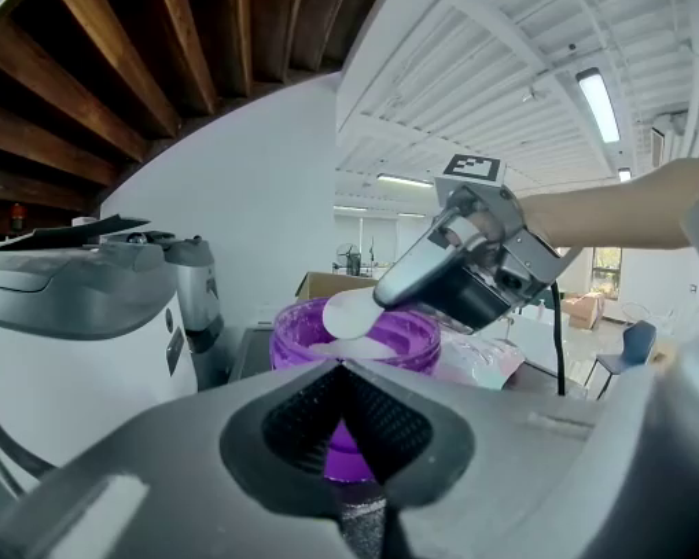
Taking depth into account, what's the distance between the point at (x=224, y=151) and the point at (x=320, y=89)? Report lengths in cm.
A straight line from the point at (x=224, y=151) to the point at (x=320, y=89) would be 86.8 centimetres long.

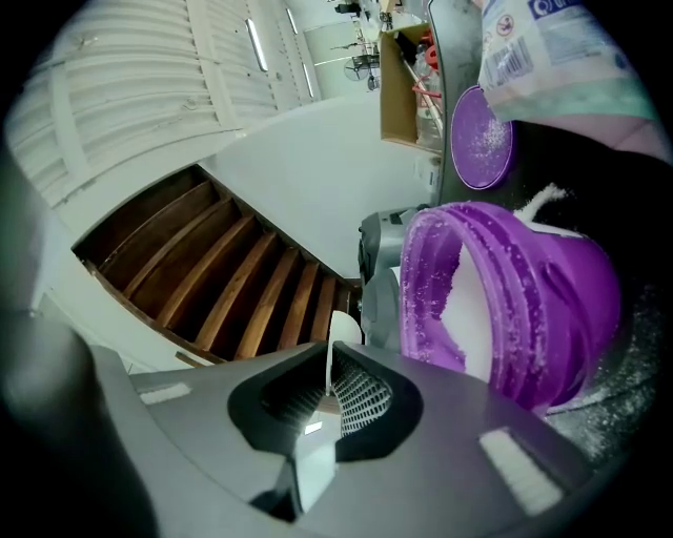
Taking depth into account, what's the distance between the spoon at (x=333, y=336) and the point at (x=421, y=268)? Report lengths in cm.
A straight line from the spoon at (x=333, y=336) to the point at (x=421, y=268) would be 11.9 centimetres long.

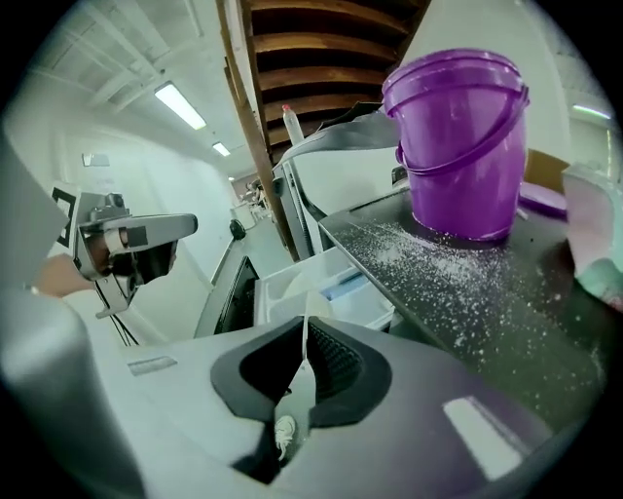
Taking depth into account, what's the distance between the point at (x=178, y=277) and the point at (x=330, y=224)? Report lengths in cm.
A straight line from the point at (x=178, y=277) to the point at (x=330, y=224) would be 179.3 centimetres long.

